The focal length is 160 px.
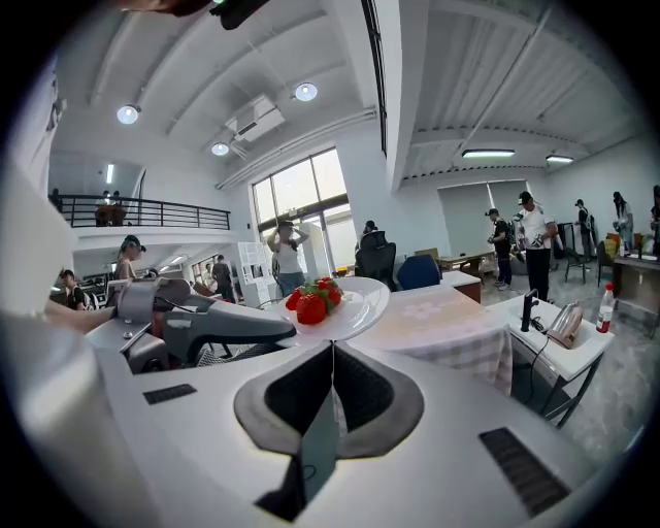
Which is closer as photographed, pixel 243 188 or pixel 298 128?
pixel 298 128

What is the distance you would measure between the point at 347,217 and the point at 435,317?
451.8cm

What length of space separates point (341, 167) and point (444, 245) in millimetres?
3732

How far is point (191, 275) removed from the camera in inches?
230.43

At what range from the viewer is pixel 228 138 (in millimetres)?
3808

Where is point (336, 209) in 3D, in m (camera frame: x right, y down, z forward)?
(0.148, -1.738, 4.818)

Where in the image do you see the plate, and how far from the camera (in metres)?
[355, 306], 0.155 metres

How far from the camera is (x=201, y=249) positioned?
5.25 m

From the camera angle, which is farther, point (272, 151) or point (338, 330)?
point (272, 151)

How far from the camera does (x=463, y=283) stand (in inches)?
53.11

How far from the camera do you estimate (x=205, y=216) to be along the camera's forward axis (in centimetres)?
465.3

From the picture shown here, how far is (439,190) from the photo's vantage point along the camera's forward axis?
11.626 feet

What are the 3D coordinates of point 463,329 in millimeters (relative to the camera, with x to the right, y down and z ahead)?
(444, 221, 410)

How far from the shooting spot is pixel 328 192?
187.19 inches

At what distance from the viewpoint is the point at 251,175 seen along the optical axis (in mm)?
5145

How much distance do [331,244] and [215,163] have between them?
19.727 feet

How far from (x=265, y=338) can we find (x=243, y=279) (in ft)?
14.57

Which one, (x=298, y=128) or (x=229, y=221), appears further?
(x=229, y=221)
